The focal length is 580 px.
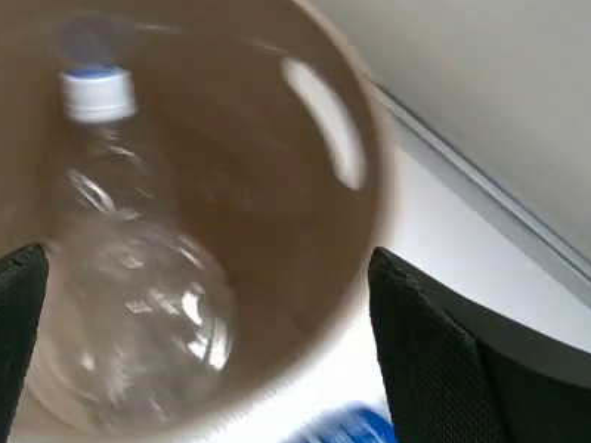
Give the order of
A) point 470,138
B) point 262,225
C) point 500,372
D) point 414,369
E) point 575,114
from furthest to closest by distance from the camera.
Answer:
point 470,138, point 575,114, point 262,225, point 414,369, point 500,372

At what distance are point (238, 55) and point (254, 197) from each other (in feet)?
0.267

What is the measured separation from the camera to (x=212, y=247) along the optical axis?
13.81 inches

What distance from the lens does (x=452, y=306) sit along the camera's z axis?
0.353 ft

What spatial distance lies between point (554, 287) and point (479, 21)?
22.5 cm

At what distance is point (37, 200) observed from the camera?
0.291 meters

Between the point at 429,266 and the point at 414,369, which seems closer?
the point at 414,369

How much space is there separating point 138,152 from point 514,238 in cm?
34.8

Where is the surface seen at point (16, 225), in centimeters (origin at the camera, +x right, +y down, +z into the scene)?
(-14.5, 0.2, 28.7)

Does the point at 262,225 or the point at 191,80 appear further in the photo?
the point at 262,225

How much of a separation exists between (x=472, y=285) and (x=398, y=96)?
188 millimetres

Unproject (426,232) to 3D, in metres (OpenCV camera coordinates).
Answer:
(0.106, 0.009, 0.492)

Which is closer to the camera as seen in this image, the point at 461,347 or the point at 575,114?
the point at 461,347

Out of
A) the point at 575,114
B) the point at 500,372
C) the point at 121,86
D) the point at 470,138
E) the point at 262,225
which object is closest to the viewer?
the point at 500,372

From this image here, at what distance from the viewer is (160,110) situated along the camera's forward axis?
29.3 cm

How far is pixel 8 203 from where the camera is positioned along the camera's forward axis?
0.276 m

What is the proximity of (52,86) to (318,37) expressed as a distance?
12.5 cm

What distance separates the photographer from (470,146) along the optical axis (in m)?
0.535

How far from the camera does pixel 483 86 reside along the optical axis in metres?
0.486

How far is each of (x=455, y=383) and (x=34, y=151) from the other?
9.57 inches

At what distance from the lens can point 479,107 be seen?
50.2 cm

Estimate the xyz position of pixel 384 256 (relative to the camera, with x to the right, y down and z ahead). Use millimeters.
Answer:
(21, 8, 143)

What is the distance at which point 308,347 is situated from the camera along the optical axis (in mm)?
187
